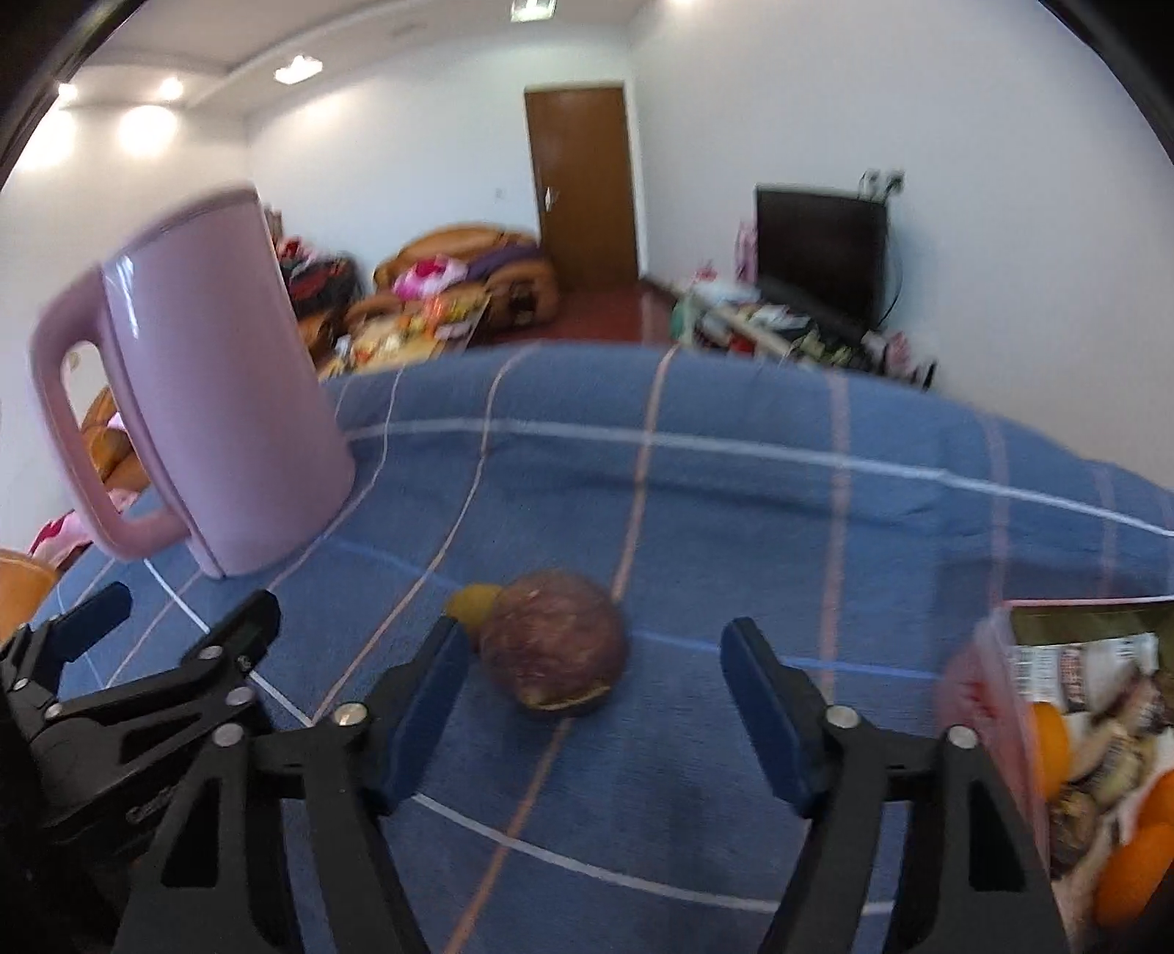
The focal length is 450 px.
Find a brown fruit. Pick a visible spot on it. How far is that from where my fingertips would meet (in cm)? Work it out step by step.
Where the fingertips would meet: at (596, 629), depth: about 12.9 cm
Brown fruit: at (556, 641), depth: about 12.7 cm
Forward = object depth - fingertip depth = 12.7 - 12.9 = -0.2 cm
Right of the fingertips: about -1.2 cm
Down from the fingertips: about 0.3 cm
Distance = sqrt(forward^2 + right^2 + down^2) = sqrt((-0.2)^2 + (-1.2)^2 + 0.3^2) = 1.3 cm
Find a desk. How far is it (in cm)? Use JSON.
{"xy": [808, 529], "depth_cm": 17.9}
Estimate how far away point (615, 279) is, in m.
3.917
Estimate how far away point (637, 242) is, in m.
3.729
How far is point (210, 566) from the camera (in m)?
0.206
